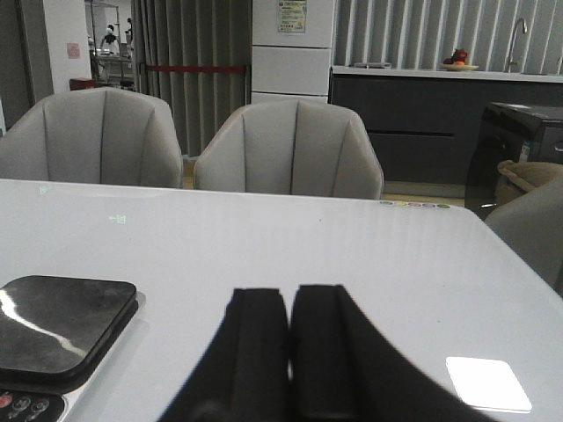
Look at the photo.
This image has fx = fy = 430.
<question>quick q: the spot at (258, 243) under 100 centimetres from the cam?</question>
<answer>Yes.</answer>
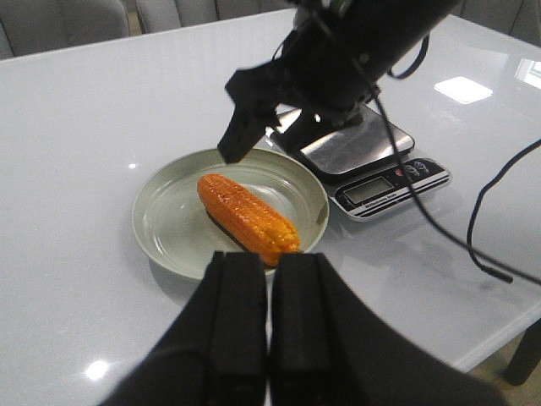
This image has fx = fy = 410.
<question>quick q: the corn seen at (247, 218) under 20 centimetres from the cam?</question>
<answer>No.</answer>
